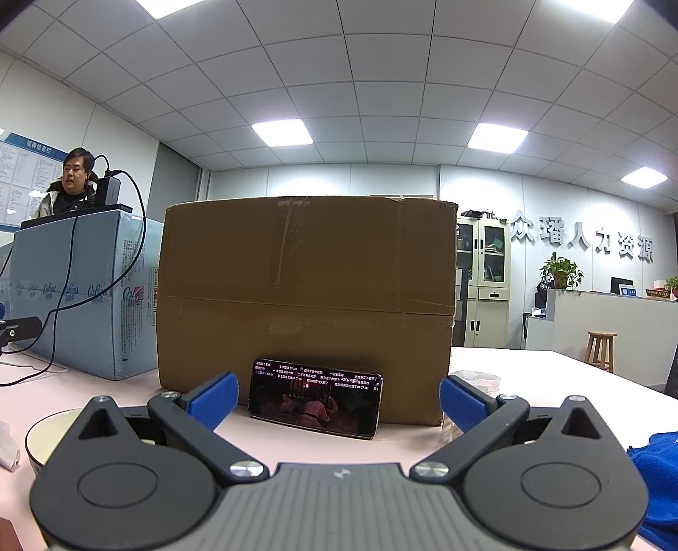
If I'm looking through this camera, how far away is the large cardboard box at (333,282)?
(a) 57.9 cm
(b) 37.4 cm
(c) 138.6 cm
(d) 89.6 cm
(b) 37.4 cm

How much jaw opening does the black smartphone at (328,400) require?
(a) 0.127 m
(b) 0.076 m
(b) 0.076 m

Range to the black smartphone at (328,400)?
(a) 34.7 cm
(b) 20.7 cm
(a) 34.7 cm

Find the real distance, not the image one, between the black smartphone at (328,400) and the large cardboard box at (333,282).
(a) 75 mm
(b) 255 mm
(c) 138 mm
(c) 138 mm

